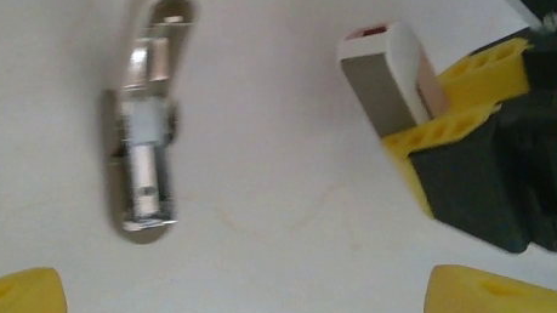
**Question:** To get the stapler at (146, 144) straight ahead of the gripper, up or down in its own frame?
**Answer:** Shift down.

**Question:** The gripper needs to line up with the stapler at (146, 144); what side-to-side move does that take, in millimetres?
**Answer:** I'd say 39 mm left.

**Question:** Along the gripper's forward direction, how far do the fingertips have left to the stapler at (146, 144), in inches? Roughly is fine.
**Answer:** Still 4 in.

